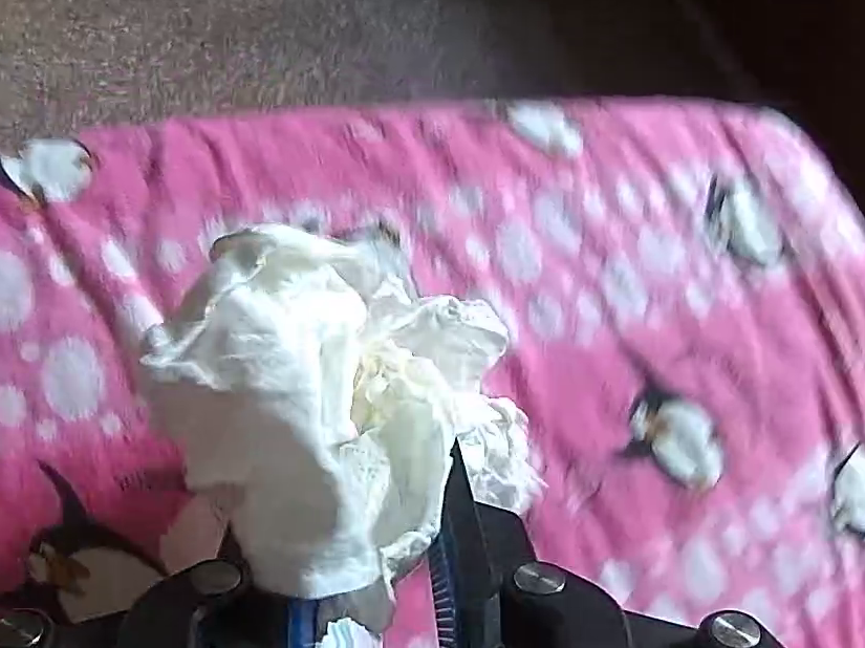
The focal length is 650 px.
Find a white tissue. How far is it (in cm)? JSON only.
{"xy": [315, 392], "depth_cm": 8.3}
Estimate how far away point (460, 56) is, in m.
1.030
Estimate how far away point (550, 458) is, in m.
0.193
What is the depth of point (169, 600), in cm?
7.4
